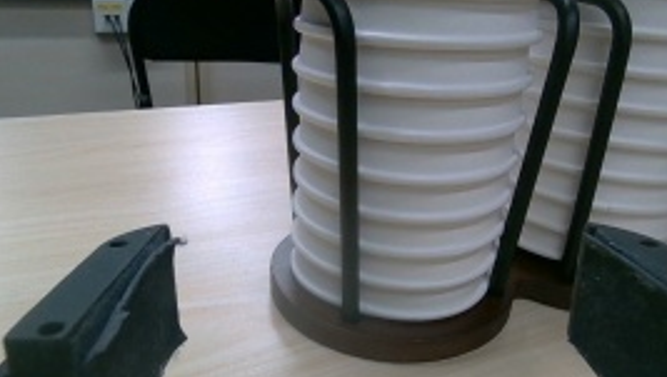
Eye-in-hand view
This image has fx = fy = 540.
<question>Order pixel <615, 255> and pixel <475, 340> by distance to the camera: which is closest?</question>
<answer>Pixel <615, 255> sits closer.</answer>
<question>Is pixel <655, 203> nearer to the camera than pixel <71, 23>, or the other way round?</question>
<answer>The closer one is pixel <655, 203>.</answer>
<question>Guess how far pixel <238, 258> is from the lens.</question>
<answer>Its depth is about 0.265 m.</answer>
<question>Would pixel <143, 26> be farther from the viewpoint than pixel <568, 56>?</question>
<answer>yes</answer>
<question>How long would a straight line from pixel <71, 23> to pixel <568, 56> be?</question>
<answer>Roughly 1.458 m in a straight line.</answer>
